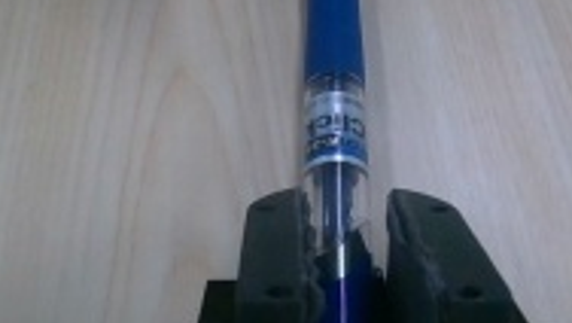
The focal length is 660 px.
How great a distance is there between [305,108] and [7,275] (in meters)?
0.063

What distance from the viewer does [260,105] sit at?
13.8 centimetres

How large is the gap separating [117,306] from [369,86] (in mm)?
66

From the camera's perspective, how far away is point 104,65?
0.149 metres

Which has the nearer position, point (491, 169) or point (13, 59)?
point (491, 169)

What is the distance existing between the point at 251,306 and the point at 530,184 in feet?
0.247

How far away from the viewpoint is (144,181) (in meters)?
0.131

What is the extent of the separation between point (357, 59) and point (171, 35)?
0.155ft

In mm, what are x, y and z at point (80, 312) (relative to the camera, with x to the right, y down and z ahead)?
(-37, 27, 116)

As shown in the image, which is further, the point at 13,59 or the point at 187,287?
the point at 13,59

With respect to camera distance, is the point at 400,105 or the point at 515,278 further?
the point at 400,105

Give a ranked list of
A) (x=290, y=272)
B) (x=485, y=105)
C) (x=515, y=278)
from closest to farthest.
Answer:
(x=290, y=272)
(x=515, y=278)
(x=485, y=105)

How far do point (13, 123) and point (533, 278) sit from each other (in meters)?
0.109

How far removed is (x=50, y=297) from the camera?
11.9cm

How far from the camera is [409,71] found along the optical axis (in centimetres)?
14.0

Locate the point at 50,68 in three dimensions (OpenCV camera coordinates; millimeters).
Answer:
(-53, -21, 150)

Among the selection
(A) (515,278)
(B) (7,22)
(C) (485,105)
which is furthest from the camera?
(B) (7,22)

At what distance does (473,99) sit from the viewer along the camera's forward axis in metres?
0.134

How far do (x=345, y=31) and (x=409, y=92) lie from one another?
0.063ft

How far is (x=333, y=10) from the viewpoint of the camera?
5.25 inches

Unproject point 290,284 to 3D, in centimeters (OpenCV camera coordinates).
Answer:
(0.0, 1.3, 6.9)

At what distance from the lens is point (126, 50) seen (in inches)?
5.93

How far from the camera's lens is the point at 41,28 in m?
0.157
